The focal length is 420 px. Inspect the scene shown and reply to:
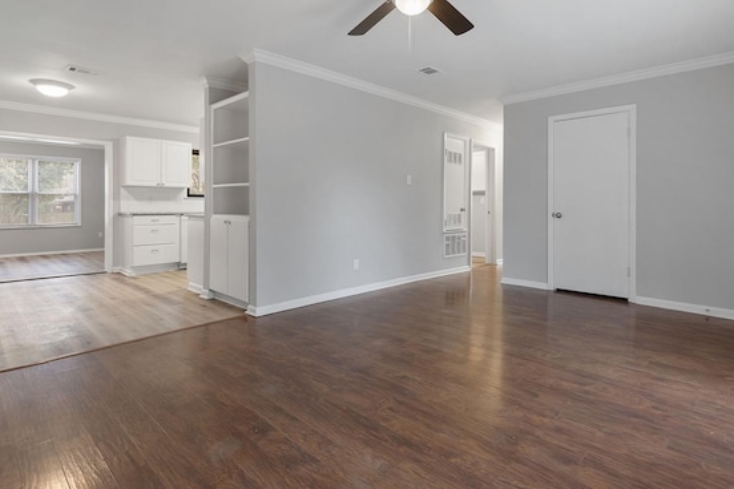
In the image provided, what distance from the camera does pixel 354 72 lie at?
14.8 ft

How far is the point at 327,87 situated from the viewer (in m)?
4.54

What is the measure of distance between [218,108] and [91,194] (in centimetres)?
657

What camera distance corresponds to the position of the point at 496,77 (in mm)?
4613

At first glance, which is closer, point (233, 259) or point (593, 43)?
point (593, 43)

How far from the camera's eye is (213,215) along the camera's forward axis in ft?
15.3

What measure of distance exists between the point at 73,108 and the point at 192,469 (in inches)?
252

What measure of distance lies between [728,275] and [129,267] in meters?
7.42

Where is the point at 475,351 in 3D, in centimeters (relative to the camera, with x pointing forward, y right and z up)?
(300, 77, -76)

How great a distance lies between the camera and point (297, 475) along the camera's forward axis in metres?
1.61

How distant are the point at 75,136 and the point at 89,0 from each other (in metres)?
4.12

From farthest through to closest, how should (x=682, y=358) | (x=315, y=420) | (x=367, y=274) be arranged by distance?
(x=367, y=274)
(x=682, y=358)
(x=315, y=420)

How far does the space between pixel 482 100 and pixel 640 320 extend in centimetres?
329

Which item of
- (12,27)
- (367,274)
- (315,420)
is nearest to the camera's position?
(315,420)

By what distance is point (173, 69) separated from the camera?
14.6ft

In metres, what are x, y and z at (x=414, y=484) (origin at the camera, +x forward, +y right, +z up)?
(1.55, 0.17, -0.89)

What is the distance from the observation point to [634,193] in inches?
175

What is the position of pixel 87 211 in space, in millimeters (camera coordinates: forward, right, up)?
(9405, -6169, 715)

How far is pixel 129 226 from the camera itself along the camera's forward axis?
254 inches

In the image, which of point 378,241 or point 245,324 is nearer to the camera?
point 245,324

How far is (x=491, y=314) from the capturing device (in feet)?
13.3

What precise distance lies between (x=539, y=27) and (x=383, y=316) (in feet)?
8.99

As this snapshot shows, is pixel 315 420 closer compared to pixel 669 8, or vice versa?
pixel 315 420
